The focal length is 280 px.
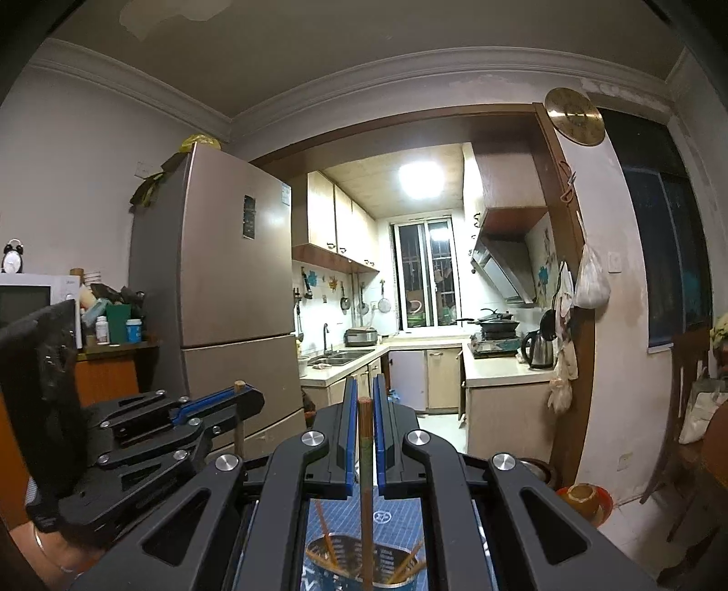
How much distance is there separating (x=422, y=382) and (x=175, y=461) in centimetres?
290.7

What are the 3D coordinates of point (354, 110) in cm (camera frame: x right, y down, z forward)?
(-4.7, -107.2, 123.0)

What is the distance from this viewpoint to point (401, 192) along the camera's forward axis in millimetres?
2625

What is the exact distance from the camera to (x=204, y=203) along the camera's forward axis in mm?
778

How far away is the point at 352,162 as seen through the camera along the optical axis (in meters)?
1.994

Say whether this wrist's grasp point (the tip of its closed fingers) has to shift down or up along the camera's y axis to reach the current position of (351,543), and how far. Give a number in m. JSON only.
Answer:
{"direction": "down", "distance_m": 0.296}

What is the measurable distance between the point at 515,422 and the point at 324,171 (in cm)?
221.6

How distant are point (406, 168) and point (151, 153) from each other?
6.279ft

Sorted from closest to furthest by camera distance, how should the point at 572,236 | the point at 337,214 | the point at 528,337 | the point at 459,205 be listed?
the point at 572,236 → the point at 528,337 → the point at 337,214 → the point at 459,205

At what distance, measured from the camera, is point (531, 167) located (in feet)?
3.916

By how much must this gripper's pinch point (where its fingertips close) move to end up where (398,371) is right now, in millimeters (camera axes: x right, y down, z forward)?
(375, 619, 2791)

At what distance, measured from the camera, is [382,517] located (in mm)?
491

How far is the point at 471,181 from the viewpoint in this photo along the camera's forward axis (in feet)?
5.621

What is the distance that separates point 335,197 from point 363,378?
5.028ft

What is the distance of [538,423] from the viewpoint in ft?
3.935

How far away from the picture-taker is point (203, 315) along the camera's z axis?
2.550 ft

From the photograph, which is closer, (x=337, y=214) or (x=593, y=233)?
(x=593, y=233)

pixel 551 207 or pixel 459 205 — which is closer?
pixel 551 207

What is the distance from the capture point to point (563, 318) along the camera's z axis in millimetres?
1012

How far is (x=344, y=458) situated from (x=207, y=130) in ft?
6.615

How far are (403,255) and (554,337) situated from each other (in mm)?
2555

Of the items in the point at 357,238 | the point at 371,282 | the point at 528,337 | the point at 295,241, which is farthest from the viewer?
the point at 371,282

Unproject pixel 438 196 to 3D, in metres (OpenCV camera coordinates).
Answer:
(0.815, -1.218, 2.763)

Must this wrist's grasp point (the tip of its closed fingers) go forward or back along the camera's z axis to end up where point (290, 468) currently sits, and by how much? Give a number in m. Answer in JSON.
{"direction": "back", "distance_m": 0.066}

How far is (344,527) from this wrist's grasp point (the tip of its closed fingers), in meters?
0.542

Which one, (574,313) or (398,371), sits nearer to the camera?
(574,313)

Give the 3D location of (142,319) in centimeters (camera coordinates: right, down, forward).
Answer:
(-77.9, 3.5, 76.7)
